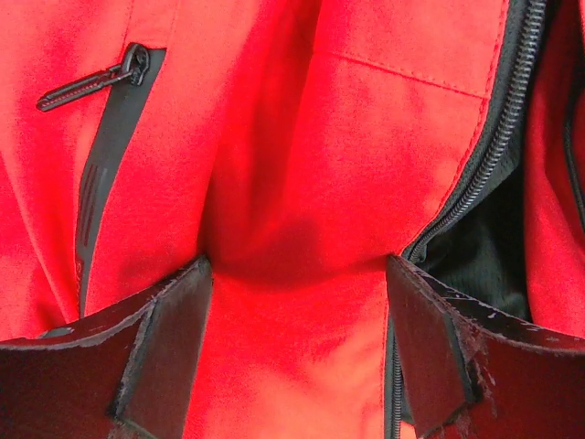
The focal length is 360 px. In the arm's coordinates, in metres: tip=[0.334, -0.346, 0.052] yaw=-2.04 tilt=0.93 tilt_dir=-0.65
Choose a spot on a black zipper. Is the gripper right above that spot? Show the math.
Black zipper: at (533, 25)
Where the gripper would land: (299, 266)
Gap right in the image ≈ 0.067 m
Gap up in the image ≈ 0.080 m
Image right, in the arm's axes = (cos(yaw), sin(yaw)) = (cos(-2.04), sin(-2.04)) = (-0.452, -0.892)
Image up, in the arm's axes = (-sin(yaw), cos(yaw)) = (0.892, -0.452)
Move = gap right × image right + gap up × image up = 0.067 × (-0.452, -0.892) + 0.080 × (0.892, -0.452) = (0.041, -0.096) m
Target = tip + move = (0.334, -0.346) + (0.041, -0.096) = (0.375, -0.442) m
Length of the move = √(0.041² + (-0.096)²) = 0.104 m
Lined up (within 0.02 m)? 0.104 ≥ 0.02, so no
